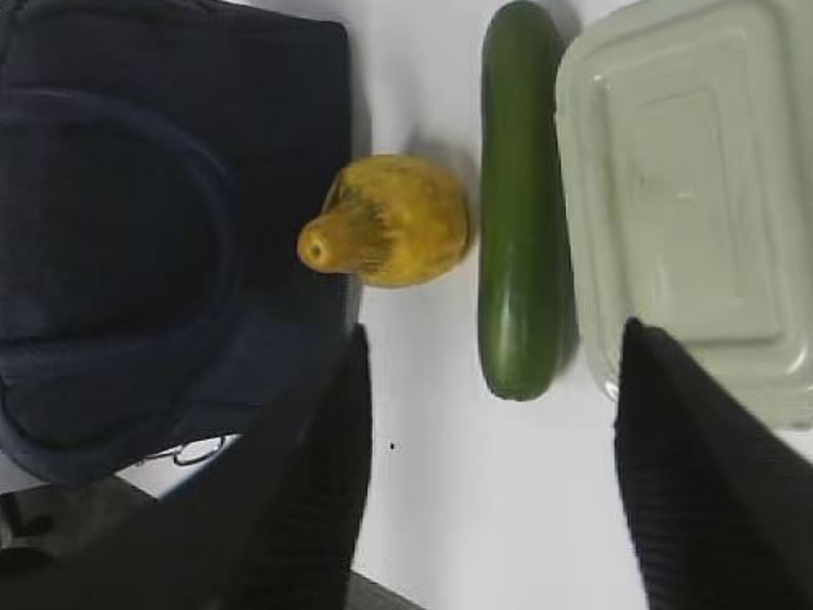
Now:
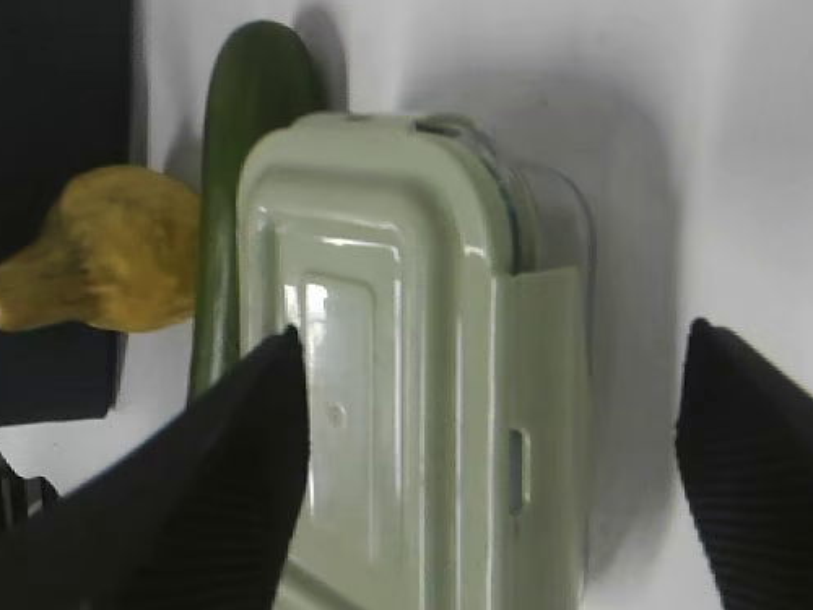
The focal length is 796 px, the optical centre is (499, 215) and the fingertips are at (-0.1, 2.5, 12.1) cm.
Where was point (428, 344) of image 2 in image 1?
[779, 98]
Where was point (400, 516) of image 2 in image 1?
[767, 231]
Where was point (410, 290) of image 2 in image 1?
[755, 68]
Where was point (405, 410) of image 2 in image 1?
[760, 155]
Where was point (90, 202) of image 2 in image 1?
[370, 174]
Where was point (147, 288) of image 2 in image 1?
[425, 234]
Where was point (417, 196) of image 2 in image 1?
[754, 1]
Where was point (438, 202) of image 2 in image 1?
[771, 0]
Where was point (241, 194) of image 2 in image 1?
[561, 81]
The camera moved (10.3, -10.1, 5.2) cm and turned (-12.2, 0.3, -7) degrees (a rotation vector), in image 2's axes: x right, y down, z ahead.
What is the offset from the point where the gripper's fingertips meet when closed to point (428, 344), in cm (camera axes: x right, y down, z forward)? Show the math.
Same point in image 1: (779, 98)
Lens distortion: small
Without the rotation = (779, 98) rotated by (12.2, -0.3, 7) degrees = (812, -45)
Disparity in y = -45 - 344 = -389 px
Pixels from centre = -45 - 215 = -260 px
Depth = (focal length * move down - pixels from centre * move ahead) / disparity = (796 * (-10.1) - (-260) * 5.2) / (-389) = (-8039.6 - (-1352)) / (-389) = -6687.6 / (-389) = 17.2 cm
Right of the camera = (x - centre x) * depth / focal length = (428 - 499) * 17.2 / 796 = -1.5 cm
Down from the camera = (y - centre y) * depth / focal length = (344 - 215) * 17.2 / 796 = 2.8 cm
From the fingertips = (right, down, depth) - fingertips = (-1.5, 2.8, 17.2) - (-0.1, 2.5, 12.1) = (-1.4, 0.3, 5.1) cm
If I closed now, would that point be between the fingertips? no
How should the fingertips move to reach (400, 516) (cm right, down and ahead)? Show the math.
Same point in image 1: (767, 231)
Lens distortion: small
Without the rotation = (767, 231) rotated by (12.2, -0.3, 7) degrees = (773, 93)
Disparity in y = 93 - 516 = -423 px
Pixels from centre = 93 - 215 = -122 px
Depth = (focal length * move down - pixels from centre * move ahead) / disparity = (796 * (-10.1) - (-122) * 5.2) / (-423) = (-8039.6 - (-634.4)) / (-423) = -7405.2 / (-423) = 17.5 cm
Right of the camera = (x - centre x) * depth / focal length = (400 - 499) * 17.5 / 796 = -2.2 cm
Down from the camera = (y - centre y) * depth / focal length = (516 - 215) * 17.5 / 796 = 6.6 cm
From the fingertips = (right, down, depth) - fingertips = (-2.2, 6.6, 17.5) - (-0.1, 2.5, 12.1) = (-2.1, 4.1, 5.4) cm
If I closed now, would that point be between the fingertips? no
